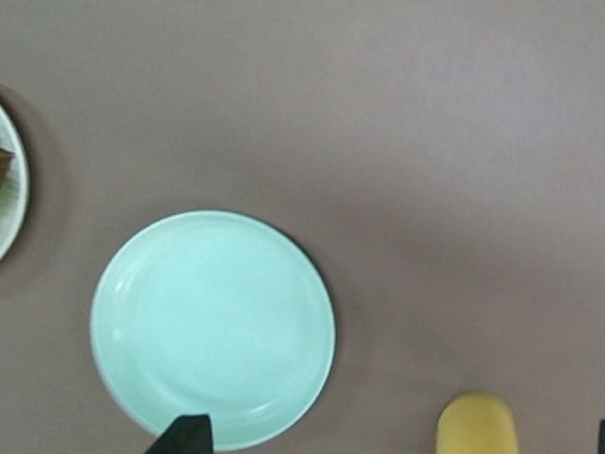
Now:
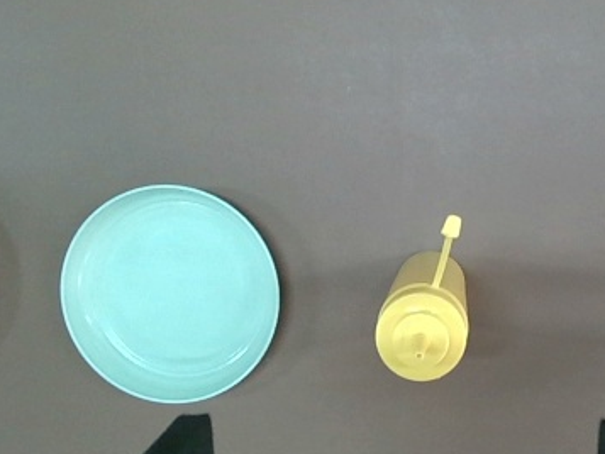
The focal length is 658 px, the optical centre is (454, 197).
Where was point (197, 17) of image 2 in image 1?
[363, 60]
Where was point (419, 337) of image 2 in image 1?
out of view
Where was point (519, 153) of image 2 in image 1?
out of view
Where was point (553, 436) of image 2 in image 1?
out of view
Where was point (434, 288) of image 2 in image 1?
out of view
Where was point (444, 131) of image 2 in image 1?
[559, 286]
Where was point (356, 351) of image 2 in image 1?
out of view
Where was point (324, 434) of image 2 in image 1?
out of view
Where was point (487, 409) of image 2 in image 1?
out of view
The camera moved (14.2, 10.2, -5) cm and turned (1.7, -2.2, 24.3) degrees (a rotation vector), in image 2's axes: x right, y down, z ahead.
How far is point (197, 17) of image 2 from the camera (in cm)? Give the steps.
Same point in image 1: (363, 60)
Lens distortion: small
With the camera's turn undone = (363, 60) rotated by (-1.7, 2.2, -24.3) degrees = (345, 124)
Shift in x = 345 - 197 = 148 px
Pixels from centre = 345 - 454 = -109 px
Depth = (focal length * move right - pixels from centre * move ahead) / shift = (658 * 14.2 - (-109) * (-5)) / 148 = (9343.6 - 545) / 148 = 8798.6 / 148 = 59.5 cm
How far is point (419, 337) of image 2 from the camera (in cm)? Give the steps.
Same point in image 1: out of view, so can't triangulate
Estimated depth ≈ 43.0 cm
